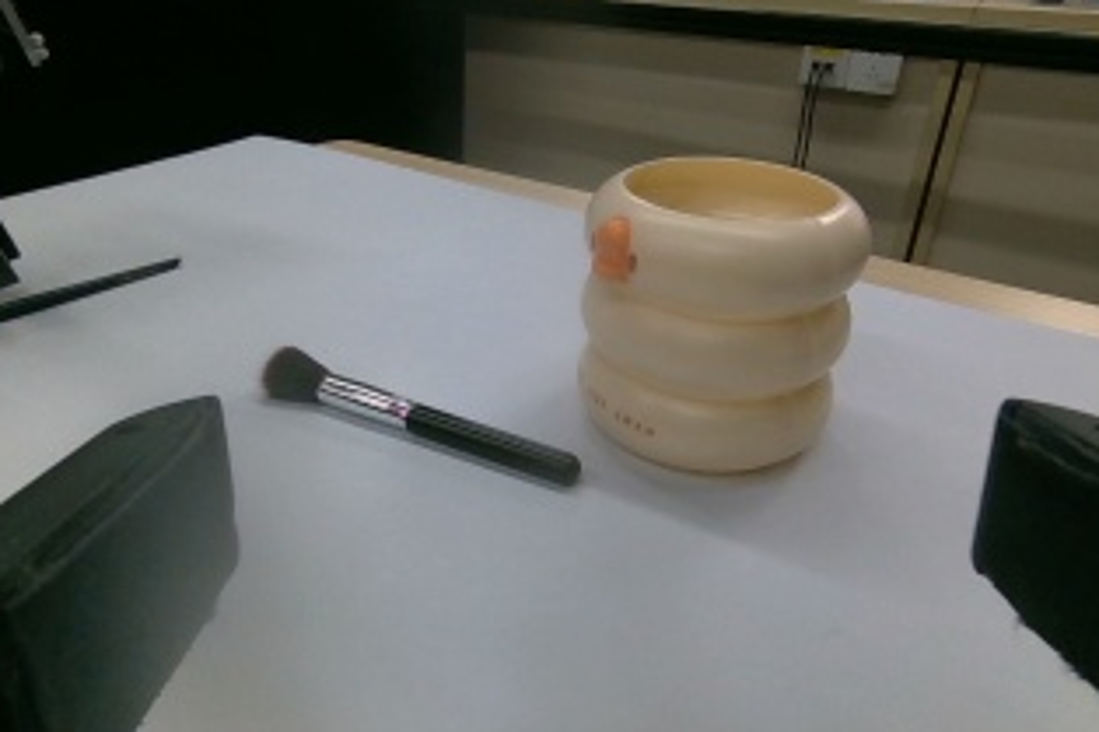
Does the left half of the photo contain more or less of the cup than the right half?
less
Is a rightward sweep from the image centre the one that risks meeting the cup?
yes
